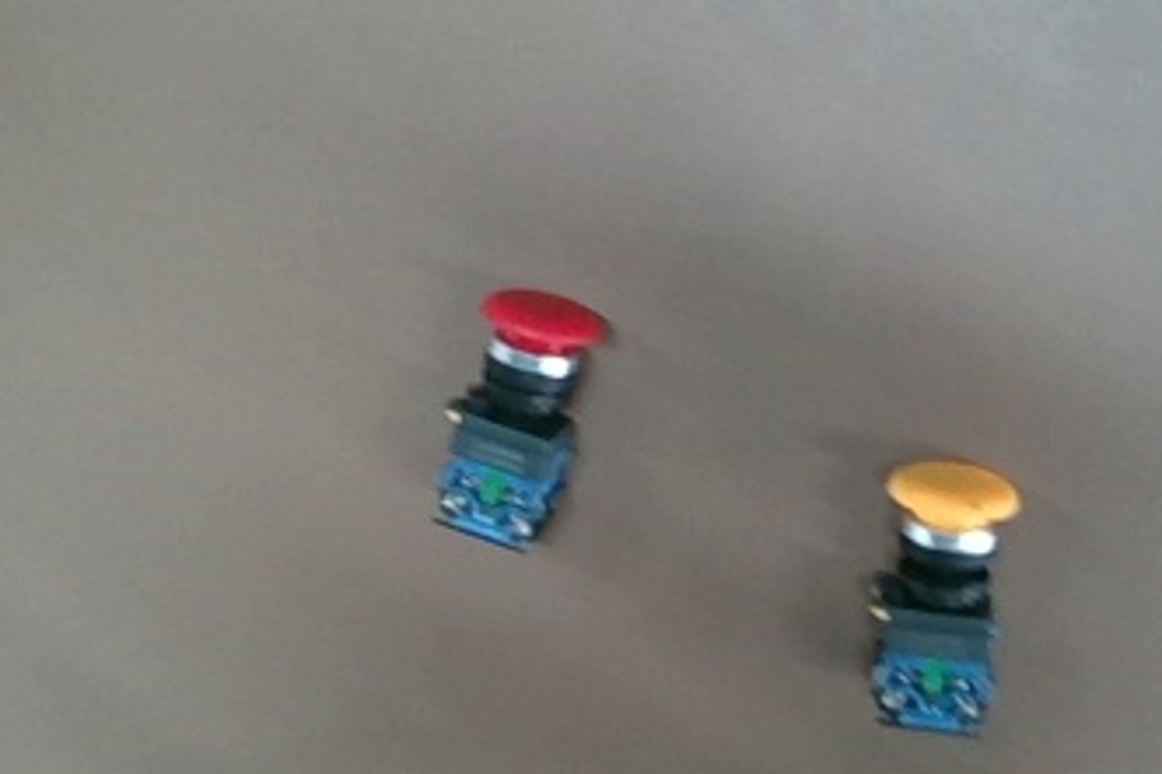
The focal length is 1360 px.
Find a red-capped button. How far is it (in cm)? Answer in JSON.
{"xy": [544, 323], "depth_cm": 42.3}
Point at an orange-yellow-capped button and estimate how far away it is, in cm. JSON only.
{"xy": [953, 499], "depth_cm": 40.7}
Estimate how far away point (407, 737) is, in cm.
48.7
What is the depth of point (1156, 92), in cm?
39.7
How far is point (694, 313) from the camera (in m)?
0.437
